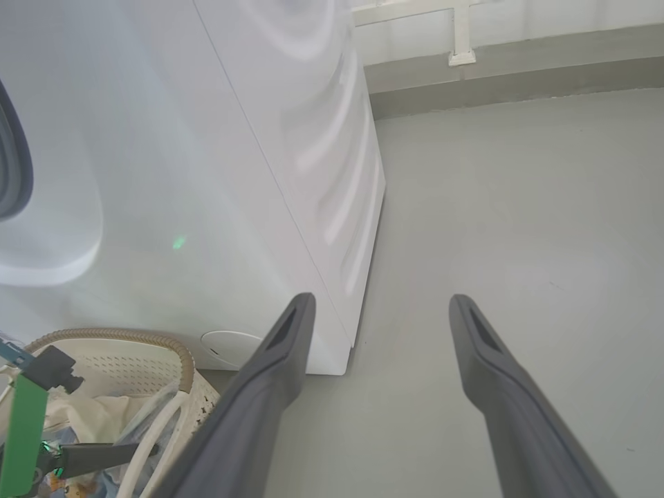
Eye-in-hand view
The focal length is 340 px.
Measured from the camera, the wall skirting at pixel (551,55) is 83.1 centimetres away.
Checking the point at (383,465) against the washing machine at pixel (206,172), the farther from the camera turns out to be the point at (383,465).
The point at (335,319) appears at a camera distance of 40.2 centimetres.
The z-distance from the camera to the point at (526,183) is 61.9 centimetres.
Between the wall skirting at pixel (551,55) and the washing machine at pixel (206,172), the distance is 97.8 centimetres.
The depth of the point at (56,90) is 23.1 centimetres.
The distance between the lens and the point at (90,45) is 18.8 centimetres.
Looking at the point at (520,84) and the point at (575,174), the camera sits closer to the point at (575,174).
